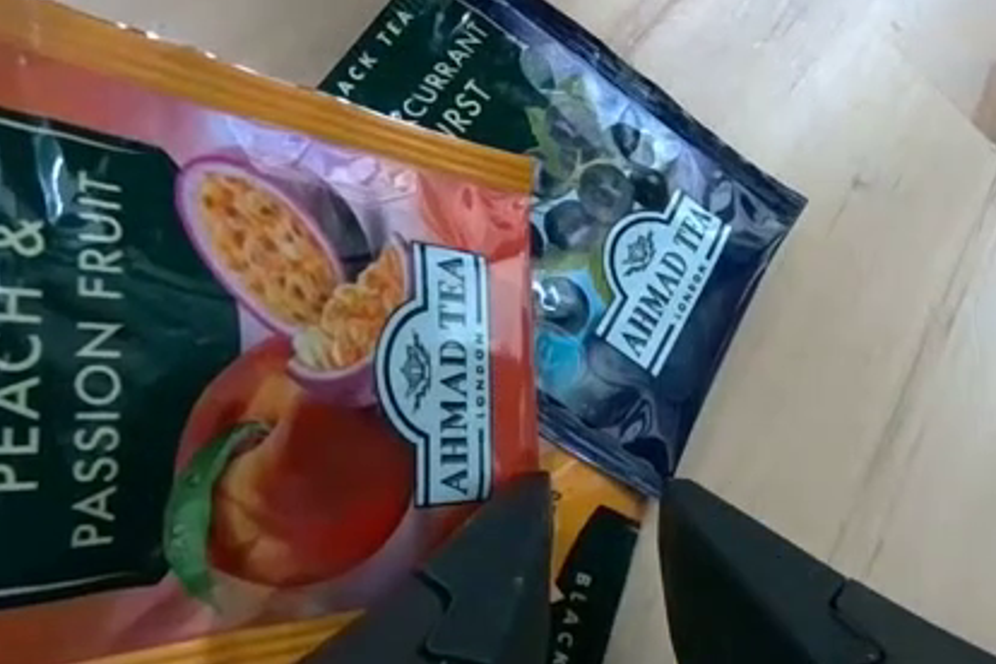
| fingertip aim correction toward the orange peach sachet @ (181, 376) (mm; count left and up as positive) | (+46, +30) |
